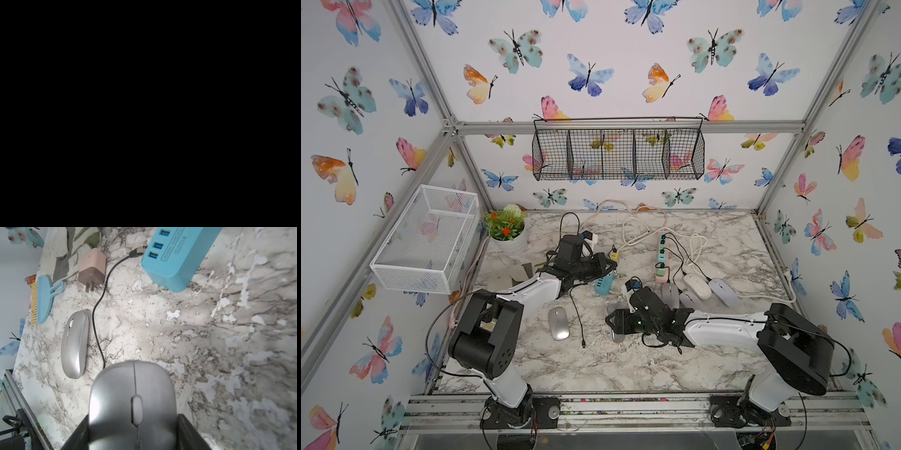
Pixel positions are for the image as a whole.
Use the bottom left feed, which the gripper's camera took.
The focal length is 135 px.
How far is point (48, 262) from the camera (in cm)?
36.8
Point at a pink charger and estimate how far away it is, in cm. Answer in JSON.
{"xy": [92, 269], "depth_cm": 20.9}
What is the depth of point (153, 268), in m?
0.138
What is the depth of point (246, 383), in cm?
10.9
